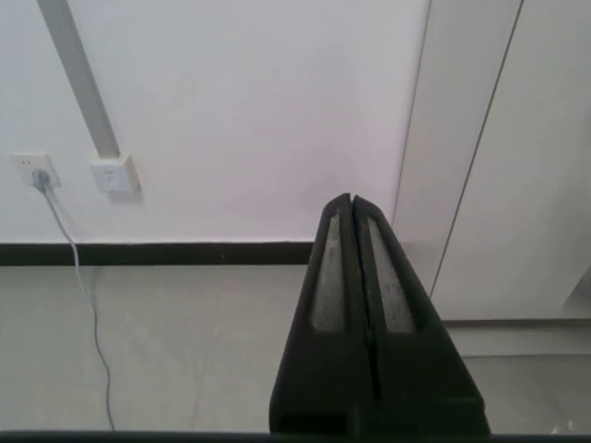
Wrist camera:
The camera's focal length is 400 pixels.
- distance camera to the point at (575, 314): 80.9 centimeters
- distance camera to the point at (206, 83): 77.6 centimeters
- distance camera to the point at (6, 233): 98.8 centimeters
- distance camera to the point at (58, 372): 86.6 centimeters
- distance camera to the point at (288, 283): 102.1 centimeters
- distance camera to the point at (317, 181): 91.3 centimeters
